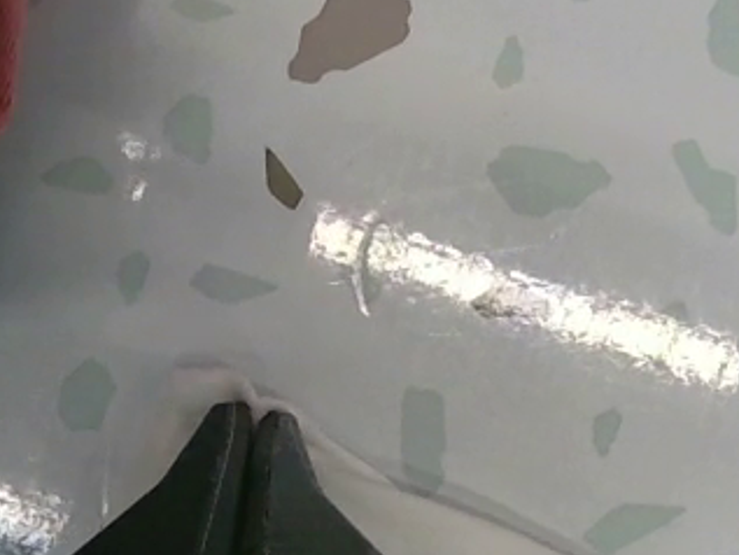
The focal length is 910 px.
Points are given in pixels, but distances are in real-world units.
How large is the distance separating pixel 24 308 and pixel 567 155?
3.74 inches

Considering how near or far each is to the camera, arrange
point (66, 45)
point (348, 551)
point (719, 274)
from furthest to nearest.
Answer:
1. point (719, 274)
2. point (66, 45)
3. point (348, 551)

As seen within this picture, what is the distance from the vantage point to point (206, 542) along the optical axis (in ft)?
0.29

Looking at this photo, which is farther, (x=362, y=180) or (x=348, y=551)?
(x=362, y=180)

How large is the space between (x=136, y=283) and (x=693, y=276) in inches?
3.79

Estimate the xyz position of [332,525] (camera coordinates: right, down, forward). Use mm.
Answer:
(-4, 26, 94)

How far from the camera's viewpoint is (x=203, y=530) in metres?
0.09

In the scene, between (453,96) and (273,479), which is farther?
(453,96)

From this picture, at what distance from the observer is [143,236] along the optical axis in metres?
0.15

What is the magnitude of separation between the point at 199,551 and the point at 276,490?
0.72 inches

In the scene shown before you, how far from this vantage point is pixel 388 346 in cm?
15.6

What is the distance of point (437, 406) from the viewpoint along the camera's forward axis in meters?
0.16

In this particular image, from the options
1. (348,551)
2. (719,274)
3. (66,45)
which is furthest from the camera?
(719,274)

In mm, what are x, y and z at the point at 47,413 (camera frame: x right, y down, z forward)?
(-54, 23, 148)

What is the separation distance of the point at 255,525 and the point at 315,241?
0.217 feet

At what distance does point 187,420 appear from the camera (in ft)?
0.50

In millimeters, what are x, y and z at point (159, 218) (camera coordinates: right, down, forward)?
(-35, -10, 148)

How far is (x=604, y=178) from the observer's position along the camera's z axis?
15.9cm

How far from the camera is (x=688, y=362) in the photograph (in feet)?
0.54

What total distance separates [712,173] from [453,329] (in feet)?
0.17

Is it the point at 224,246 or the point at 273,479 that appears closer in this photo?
the point at 273,479

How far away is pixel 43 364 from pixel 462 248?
0.07 m

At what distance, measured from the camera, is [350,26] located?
150 mm
